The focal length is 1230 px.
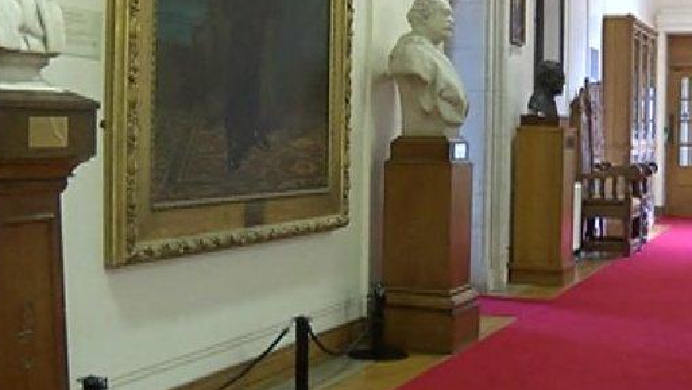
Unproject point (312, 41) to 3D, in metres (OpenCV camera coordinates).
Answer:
(-0.16, -0.74, 5.95)

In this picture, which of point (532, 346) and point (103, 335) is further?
point (532, 346)

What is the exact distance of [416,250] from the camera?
6.64 m

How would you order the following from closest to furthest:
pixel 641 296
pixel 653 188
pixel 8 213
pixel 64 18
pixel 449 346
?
pixel 8 213 → pixel 64 18 → pixel 449 346 → pixel 641 296 → pixel 653 188

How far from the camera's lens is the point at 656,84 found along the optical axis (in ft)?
55.8

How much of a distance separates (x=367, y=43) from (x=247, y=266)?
1757mm

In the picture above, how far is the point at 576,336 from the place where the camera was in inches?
285

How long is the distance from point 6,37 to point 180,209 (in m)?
1.49

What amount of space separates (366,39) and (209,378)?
7.62 ft

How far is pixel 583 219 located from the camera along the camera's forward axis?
1213 centimetres

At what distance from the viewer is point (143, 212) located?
4.58m

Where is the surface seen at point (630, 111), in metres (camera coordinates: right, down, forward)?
(3.29, -0.97, 14.09)

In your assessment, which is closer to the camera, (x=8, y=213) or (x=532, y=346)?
(x=8, y=213)

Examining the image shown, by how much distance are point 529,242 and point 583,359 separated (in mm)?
3175

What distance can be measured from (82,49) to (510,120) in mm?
5643

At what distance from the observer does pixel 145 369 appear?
15.3 feet

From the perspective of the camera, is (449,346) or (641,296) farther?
(641,296)

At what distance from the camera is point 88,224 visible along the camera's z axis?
14.2ft

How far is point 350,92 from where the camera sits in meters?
6.39

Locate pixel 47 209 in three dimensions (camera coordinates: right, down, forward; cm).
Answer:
(-87, 4, 363)

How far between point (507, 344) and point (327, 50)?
6.71 ft

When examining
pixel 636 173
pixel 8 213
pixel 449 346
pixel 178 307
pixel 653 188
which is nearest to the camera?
pixel 8 213

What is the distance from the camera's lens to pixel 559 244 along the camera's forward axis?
31.2 feet
